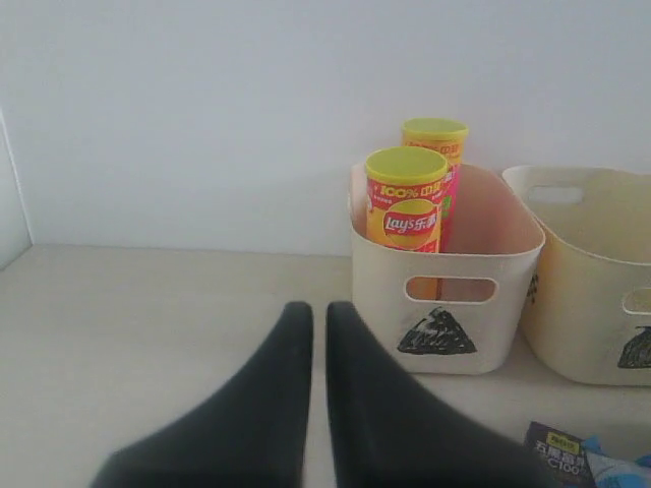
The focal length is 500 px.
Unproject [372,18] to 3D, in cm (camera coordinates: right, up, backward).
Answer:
(5.6, 23.2, -57.7)

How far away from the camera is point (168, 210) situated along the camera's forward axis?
2.295 ft

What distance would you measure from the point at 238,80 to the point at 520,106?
1.132 feet

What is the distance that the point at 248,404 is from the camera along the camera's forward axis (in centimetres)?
7.2

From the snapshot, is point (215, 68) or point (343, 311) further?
point (215, 68)

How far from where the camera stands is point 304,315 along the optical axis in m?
0.109

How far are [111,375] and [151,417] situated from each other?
0.076m

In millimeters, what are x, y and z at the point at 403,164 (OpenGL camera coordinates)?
(68, 49, -429)

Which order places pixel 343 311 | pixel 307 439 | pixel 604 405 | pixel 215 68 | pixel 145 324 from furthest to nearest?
pixel 215 68 → pixel 145 324 → pixel 604 405 → pixel 307 439 → pixel 343 311

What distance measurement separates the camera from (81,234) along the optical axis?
724mm

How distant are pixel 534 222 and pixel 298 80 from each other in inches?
12.48

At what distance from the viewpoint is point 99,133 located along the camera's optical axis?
656 mm

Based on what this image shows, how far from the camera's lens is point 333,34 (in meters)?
0.587

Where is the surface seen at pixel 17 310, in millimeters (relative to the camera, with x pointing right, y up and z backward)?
(-356, -104, -589)

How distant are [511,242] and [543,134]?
17.4 cm

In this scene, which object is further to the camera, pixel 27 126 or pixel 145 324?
pixel 27 126

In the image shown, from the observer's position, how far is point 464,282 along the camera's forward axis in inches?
18.59

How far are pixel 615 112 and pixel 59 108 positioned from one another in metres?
0.690

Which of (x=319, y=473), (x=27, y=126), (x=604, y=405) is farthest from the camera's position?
(x=27, y=126)

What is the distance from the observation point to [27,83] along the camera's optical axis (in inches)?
24.90

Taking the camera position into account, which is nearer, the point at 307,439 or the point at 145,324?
the point at 307,439

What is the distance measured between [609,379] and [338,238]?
360mm

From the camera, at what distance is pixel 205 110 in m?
0.634
